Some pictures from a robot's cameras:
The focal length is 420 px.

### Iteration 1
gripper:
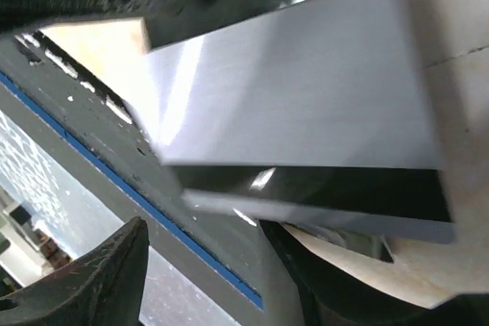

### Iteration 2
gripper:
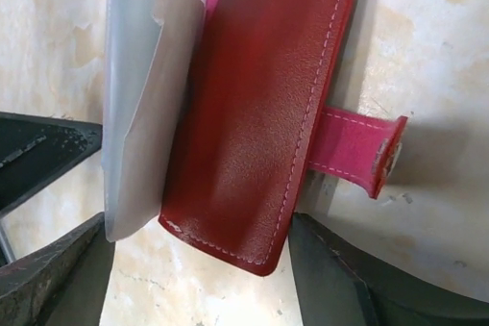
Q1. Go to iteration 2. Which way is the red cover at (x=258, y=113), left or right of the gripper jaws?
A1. right


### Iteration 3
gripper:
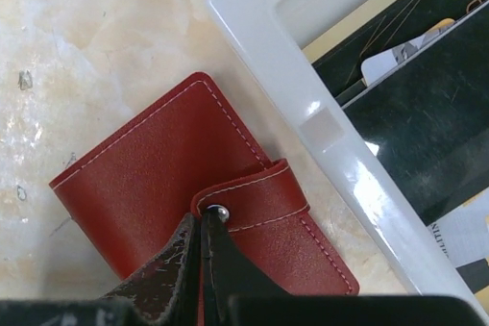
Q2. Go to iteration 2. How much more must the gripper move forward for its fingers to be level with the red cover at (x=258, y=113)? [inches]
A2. 1

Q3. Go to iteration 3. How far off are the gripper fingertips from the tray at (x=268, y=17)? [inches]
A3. 3

